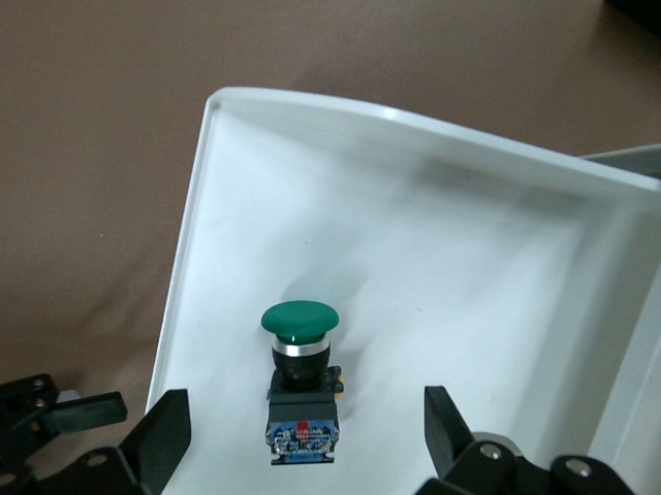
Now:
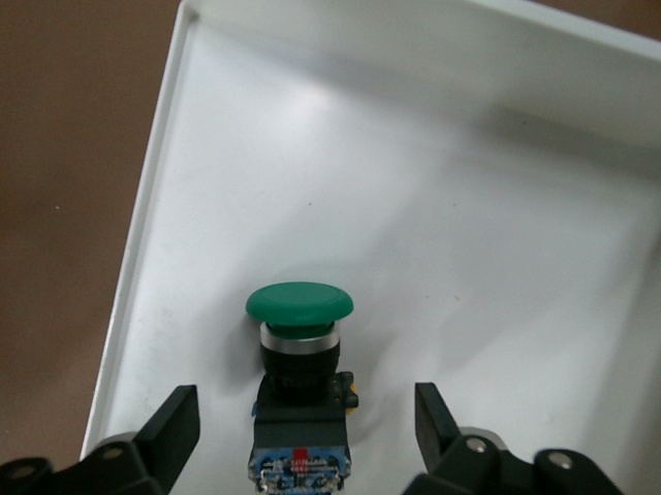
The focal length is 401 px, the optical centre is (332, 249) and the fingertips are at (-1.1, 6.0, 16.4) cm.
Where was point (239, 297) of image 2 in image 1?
[255, 311]
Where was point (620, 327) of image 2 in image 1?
[545, 325]
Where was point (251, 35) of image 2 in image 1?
[259, 117]
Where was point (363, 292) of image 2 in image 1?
[347, 306]
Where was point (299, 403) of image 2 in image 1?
[300, 390]
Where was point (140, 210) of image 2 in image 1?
[180, 251]
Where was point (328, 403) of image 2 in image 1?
[322, 389]
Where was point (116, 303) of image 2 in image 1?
[164, 320]
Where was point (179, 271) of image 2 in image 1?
[209, 294]
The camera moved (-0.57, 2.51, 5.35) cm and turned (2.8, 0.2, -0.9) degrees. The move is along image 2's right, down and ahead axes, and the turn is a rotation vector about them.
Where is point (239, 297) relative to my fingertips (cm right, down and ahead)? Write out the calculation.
Same point in image 1: (255, 311)
Lens distortion: small
With the camera's turn undone = (255, 311) rotated by (-2.8, -0.2, 0.9) degrees = (252, 330)
Disparity in y = 330 - 297 = 33 px
Pixels from centre = 330 - 249 = 81 px
Depth = (focal length × move down - pixels from centre × move ahead) / disparity = (401 × 2.51 - 81 × 5.35) / 33 = (1006.51 - 433.35) / 33 = 573.16 / 33 = 17.4 cm
Right of the camera = (x - centre x) × depth / focal length = (239 - 332) × 17.4 / 401 = -4.0 cm
Down from the camera = (y - centre y) × depth / focal length = (297 - 249) × 17.4 / 401 = 2.1 cm
Offset = (right, down, depth) - fingertips = (-4.0, 2.1, 17.4) - (-1.1, 6.0, 16.4) = (-2.9, -3.9, 1.0) cm
Between the fingers? no
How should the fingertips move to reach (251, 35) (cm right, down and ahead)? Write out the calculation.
Same point in image 1: (259, 117)
Lens distortion: small
With the camera's turn undone = (259, 117) rotated by (-2.8, -0.2, 0.9) degrees = (261, 137)
Disparity in y = 137 - 35 = 102 px
Pixels from centre = 137 - 249 = -112 px
Depth = (focal length × move down - pixels from centre × move ahead) / disparity = (401 × 2.51 - (-112) × 5.35) / 102 = (1006.51 - (-599.2)) / 102 = 1605.71 / 102 = 15.7 cm
Right of the camera = (x - centre x) × depth / focal length = (251 - 332) × 15.7 / 401 = -3.2 cm
Down from the camera = (y - centre y) × depth / focal length = (35 - 249) × 15.7 / 401 = -8.4 cm
Offset = (right, down, depth) - fingertips = (-3.2, -8.4, 15.7) - (-1.1, 6.0, 16.4) = (-2.1, -14.4, -0.7) cm
Between the fingers? no
